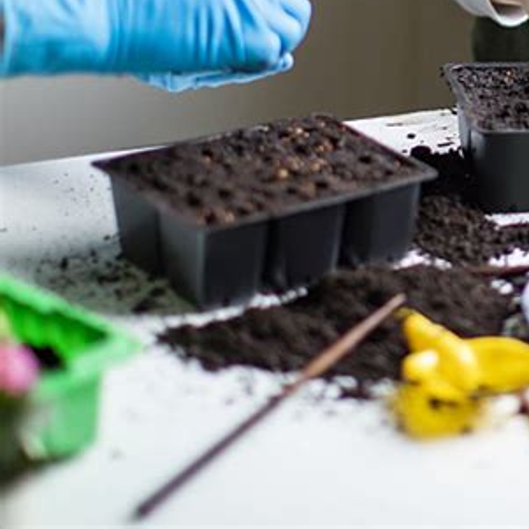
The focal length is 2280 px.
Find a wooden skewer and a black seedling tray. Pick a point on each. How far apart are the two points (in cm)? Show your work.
Wooden skewer: at (273, 403), depth: about 114.2 cm
Black seedling tray: at (264, 208), depth: about 122.0 cm
Offset in the image plane: about 9.5 cm
Depth offset = 122.0 - 114.2 = 7.8 cm
Distance = sqrt(offset in the image plane^2 + depth offset^2) = sqrt(9.5^2 + 7.8^2) = 12.3 cm
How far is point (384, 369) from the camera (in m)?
1.18
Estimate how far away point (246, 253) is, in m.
1.22
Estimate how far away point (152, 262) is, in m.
1.27
